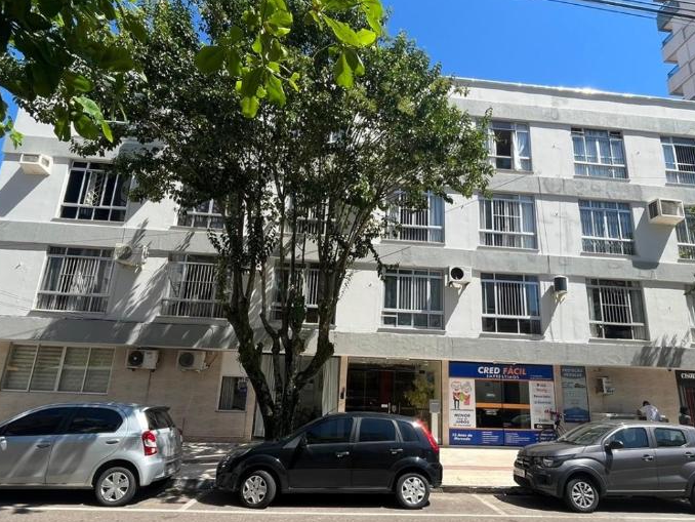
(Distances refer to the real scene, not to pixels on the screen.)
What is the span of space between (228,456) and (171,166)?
21.0 ft

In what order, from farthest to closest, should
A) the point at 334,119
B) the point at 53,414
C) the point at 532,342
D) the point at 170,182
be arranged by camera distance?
the point at 532,342 > the point at 170,182 > the point at 334,119 > the point at 53,414

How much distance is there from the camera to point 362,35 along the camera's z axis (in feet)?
8.42

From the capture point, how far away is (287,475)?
8097 millimetres

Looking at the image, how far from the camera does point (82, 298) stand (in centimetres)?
1507

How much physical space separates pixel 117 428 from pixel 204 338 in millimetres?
6118

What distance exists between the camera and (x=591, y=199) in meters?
16.2

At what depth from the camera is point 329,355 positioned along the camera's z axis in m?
11.5

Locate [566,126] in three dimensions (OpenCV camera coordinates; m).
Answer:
(7.86, -4.80, 16.89)

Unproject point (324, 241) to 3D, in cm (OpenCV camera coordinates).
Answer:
(-54, -47, 1189)

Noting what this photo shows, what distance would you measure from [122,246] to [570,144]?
1524 centimetres

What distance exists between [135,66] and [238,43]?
23.8 inches

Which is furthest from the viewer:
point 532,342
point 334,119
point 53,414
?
point 532,342

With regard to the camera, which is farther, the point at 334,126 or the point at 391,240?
the point at 391,240

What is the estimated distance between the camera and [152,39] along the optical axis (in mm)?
10398

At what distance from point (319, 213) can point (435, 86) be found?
4.08 metres

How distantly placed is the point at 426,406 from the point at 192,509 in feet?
28.6

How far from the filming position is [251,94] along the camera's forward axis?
115 inches

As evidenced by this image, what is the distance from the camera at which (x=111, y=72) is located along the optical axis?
117 inches

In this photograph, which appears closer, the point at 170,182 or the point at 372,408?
the point at 170,182

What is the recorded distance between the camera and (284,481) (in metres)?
8.08

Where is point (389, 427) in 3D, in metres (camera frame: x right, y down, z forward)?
(0.76, 2.98, 8.52)

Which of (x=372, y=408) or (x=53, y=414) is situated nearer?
(x=53, y=414)
